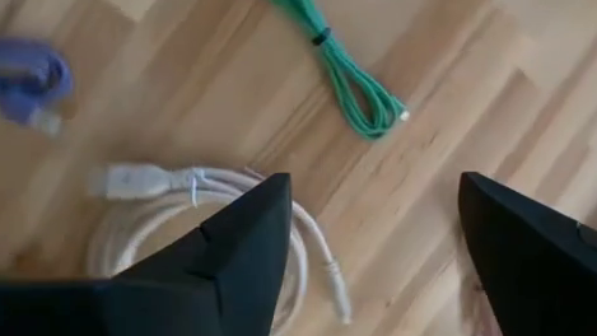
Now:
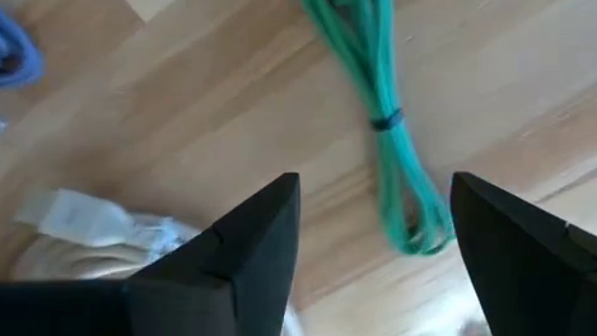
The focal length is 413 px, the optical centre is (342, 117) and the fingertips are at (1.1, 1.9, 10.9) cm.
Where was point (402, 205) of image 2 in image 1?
[357, 99]
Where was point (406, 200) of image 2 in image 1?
[358, 95]
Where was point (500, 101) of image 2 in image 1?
[391, 5]
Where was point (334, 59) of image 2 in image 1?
[273, 7]
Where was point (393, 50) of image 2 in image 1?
out of view
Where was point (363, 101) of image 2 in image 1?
[304, 29]
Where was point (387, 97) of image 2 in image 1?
[316, 20]
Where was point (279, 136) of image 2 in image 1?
[255, 77]
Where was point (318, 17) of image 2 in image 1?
out of view
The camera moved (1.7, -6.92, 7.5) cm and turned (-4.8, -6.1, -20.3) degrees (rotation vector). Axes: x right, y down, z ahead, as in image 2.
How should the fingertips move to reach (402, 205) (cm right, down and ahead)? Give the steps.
Same point in image 1: (357, 99)
Lens distortion: small
With the camera's turn undone = (357, 99) rotated by (4.8, 6.1, 20.3) degrees = (412, 79)
Disparity in y = 79 − 205 = -126 px
Pixels from centre = 79 − 117 = -38 px
Depth = (focal length × move down − pixels from centre × move ahead) ÷ disparity = (413 × (-6.92) − (-38) × 7.5) ÷ (-126) = (-2857.96 − (-285)) ÷ (-126) = -2572.96 ÷ (-126) = 20.4 cm
Right of the camera = (x − centre x) × depth ÷ focal length = (402 − 342) × 20.4 ÷ 413 = 3.0 cm
Down from the camera = (y − centre y) × depth ÷ focal length = (205 − 117) × 20.4 ÷ 413 = 4.3 cm
Offset = (right, down, depth) − fingertips = (3.0, 4.3, 20.4) − (1.1, 1.9, 10.9) = (1.9, 2.4, 9.5) cm
Would closing now pinch that exact spot? no
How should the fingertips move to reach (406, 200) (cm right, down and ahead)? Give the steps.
Same point in image 1: (358, 95)
Lens distortion: small
With the camera's turn undone = (358, 95) rotated by (4.8, 6.1, 20.3) degrees = (415, 75)
Disparity in y = 75 − 200 = -125 px
Pixels from centre = 75 − 117 = -42 px
Depth = (focal length × move down − pixels from centre × move ahead) ÷ disparity = (413 × (-6.92) − (-42) × 7.5) ÷ (-125) = (-2857.96 − (-315)) ÷ (-125) = -2542.96 ÷ (-125) = 20.3 cm
Right of the camera = (x − centre x) × depth ÷ focal length = (406 − 342) × 20.3 ÷ 413 = 3.1 cm
Down from the camera = (y − centre y) × depth ÷ focal length = (200 − 117) × 20.3 ÷ 413 = 4.1 cm
Offset = (right, down, depth) − fingertips = (3.1, 4.1, 20.3) − (1.1, 1.9, 10.9) = (2.0, 2.2, 9.4) cm
Would closing now pinch that exact spot? no
